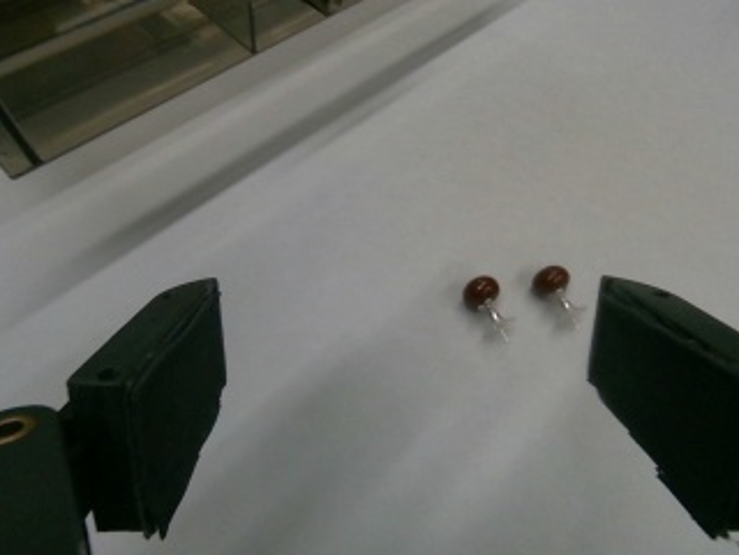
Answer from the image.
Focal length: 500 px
1. how far away is the spot at pixel 329,366 from the camera in this shot
Measure in m. Round it.
0.14 m
2. Pick the nearer of the spot at pixel 331,121 and the spot at pixel 576,292.
the spot at pixel 576,292
3. Not the pixel distance, the real one: how far is the spot at pixel 580,299 from the spot at pixel 446,472? Measure in m. Round it.
0.07 m
4. Could you figure out which of the spot at pixel 65,234 and the spot at pixel 682,315 is farther away?
the spot at pixel 65,234
